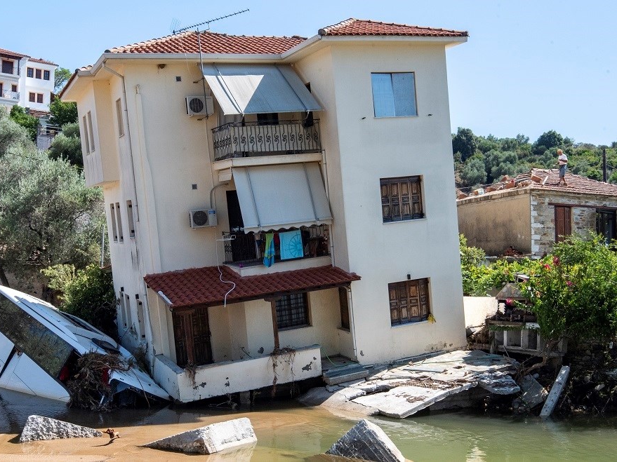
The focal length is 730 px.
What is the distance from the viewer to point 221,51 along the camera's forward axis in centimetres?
2043

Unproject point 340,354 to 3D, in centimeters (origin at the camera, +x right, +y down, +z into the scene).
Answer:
(90, 351, 2081)

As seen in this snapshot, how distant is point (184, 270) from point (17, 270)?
15.0 meters

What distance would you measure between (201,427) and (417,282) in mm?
8080

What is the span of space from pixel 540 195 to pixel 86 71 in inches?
629

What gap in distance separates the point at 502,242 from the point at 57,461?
19.5 metres

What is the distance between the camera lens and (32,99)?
80071mm

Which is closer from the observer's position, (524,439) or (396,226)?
(524,439)

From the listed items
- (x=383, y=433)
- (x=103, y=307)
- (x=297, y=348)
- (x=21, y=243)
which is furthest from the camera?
(x=21, y=243)

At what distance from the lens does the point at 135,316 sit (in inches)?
871

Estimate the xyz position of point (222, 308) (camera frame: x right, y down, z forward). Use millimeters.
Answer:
(-2422, 2205, 20820)

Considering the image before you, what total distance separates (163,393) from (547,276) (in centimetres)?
1016

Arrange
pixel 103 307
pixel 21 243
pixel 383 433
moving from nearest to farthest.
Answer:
pixel 383 433 → pixel 103 307 → pixel 21 243

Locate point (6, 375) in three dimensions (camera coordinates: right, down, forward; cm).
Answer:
(-830, 398, 2036)

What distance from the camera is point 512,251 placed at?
89.0ft

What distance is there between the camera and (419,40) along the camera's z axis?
20.1 meters

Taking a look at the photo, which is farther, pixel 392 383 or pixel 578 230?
pixel 578 230

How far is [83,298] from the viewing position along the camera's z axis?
83.0 feet

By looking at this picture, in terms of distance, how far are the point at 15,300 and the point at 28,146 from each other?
33.2 m

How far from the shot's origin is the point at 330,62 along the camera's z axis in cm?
1934

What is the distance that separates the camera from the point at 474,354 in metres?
20.4

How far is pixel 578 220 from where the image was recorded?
27.4m

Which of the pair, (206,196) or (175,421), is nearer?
(175,421)
